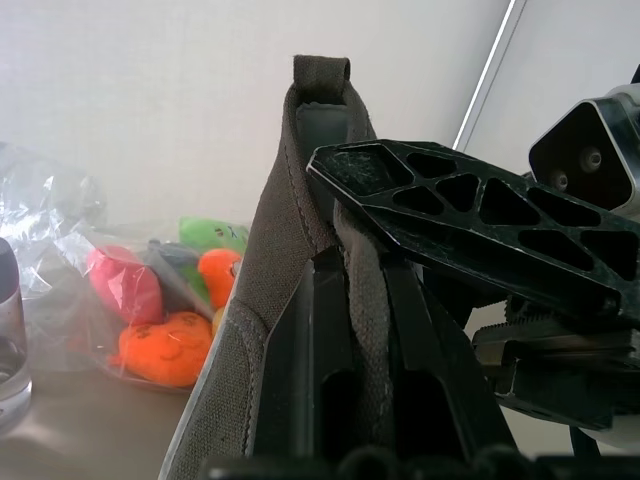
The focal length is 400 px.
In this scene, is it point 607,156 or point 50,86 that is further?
point 50,86

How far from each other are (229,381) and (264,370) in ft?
0.131

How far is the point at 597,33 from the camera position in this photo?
24.72 inches

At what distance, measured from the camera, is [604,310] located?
80 millimetres

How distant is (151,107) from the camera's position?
1.649ft

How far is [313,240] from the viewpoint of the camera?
0.100 m

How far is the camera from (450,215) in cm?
8.1

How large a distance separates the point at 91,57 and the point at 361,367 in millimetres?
511

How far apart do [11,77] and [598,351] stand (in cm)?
52.7

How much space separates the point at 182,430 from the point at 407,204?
0.078 metres

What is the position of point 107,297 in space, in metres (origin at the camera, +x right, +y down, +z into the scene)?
(-0.172, 0.046, 0.316)

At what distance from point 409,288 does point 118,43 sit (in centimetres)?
50.9

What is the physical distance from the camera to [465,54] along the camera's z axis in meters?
0.788

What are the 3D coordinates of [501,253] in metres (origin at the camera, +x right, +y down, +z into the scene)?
(0.036, 0.002, 0.077)

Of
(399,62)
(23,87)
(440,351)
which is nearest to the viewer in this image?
(440,351)

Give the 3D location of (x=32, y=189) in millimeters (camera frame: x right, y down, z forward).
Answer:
(-228, -41, 308)

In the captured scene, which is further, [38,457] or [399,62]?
[399,62]

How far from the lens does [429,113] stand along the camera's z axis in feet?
2.777

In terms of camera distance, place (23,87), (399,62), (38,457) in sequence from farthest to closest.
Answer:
(399,62) > (23,87) > (38,457)

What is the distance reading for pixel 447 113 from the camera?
0.879 meters

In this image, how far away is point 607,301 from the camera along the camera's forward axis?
0.260ft

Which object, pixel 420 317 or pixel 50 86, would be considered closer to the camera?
pixel 420 317

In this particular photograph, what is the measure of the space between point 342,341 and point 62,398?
35.9 cm
